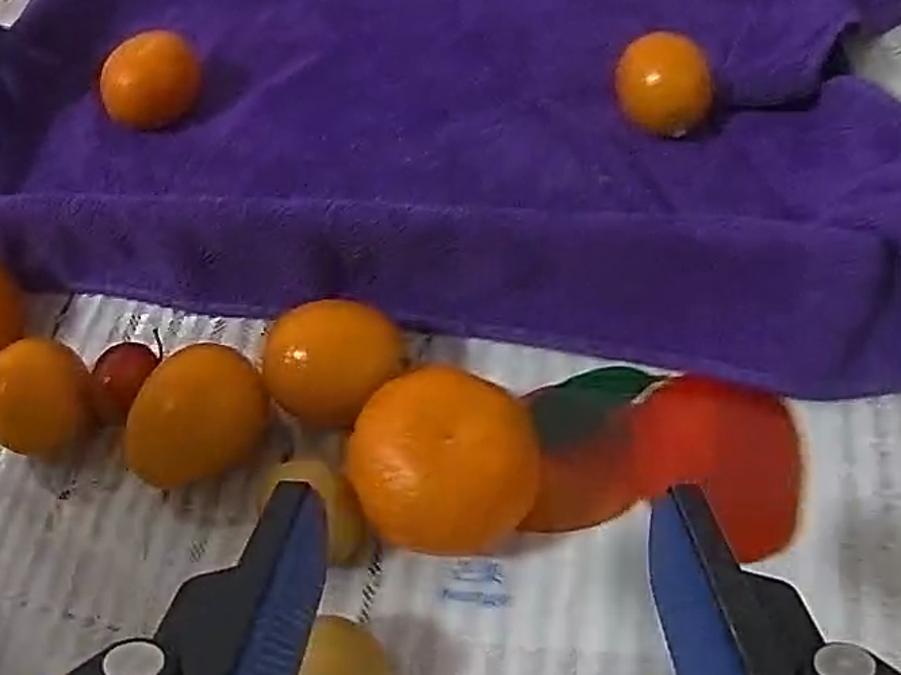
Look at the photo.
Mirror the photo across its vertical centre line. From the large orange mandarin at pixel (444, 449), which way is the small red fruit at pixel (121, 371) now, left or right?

Right.

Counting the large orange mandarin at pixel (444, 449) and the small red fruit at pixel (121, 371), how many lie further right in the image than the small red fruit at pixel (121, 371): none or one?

One.

